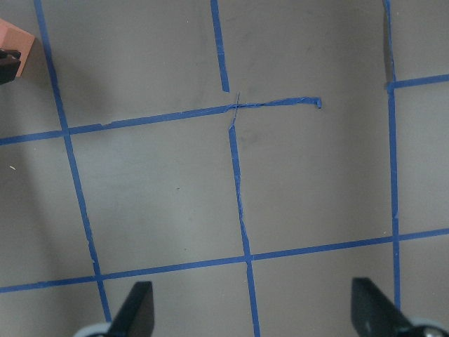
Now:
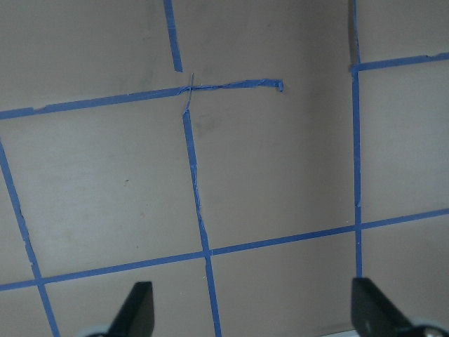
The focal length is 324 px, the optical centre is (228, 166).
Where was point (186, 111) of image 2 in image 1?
[232, 126]
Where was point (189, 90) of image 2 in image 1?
[235, 108]
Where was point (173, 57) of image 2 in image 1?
[221, 79]
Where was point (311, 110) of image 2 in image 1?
[348, 125]
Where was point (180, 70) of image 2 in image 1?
[227, 90]
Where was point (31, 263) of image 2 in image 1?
[93, 261]
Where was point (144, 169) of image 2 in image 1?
[194, 178]
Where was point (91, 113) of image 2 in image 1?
[149, 128]
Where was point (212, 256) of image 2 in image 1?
[253, 261]
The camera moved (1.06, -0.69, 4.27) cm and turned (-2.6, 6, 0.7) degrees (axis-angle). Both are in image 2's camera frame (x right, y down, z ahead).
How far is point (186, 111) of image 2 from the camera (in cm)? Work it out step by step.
In image 1: (232, 126)
Lens distortion: small
Without the rotation = (232, 126) rotated by (2.6, -6, -0.7) degrees = (197, 111)
Shift in x = 197 - 186 = 11 px
Pixels from centre = 197 - 228 = -31 px
Depth = (focal length * move right - pixels from centre * move ahead) / shift = (324 * 1.06 - (-31) * 4.27) / 11 = (343.44 - (-132.37)) / 11 = 475.81 / 11 = 43.3 cm
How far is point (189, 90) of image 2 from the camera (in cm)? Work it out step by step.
In image 1: (235, 108)
Lens distortion: small
Without the rotation = (235, 108) rotated by (2.6, -6, -0.7) degrees = (200, 93)
Shift in x = 200 - 189 = 11 px
Pixels from centre = 200 - 228 = -28 px
Depth = (focal length * move right - pixels from centre * move ahead) / shift = (324 * 1.06 - (-28) * 4.27) / 11 = (343.44 - (-119.56)) / 11 = 463 / 11 = 42.1 cm
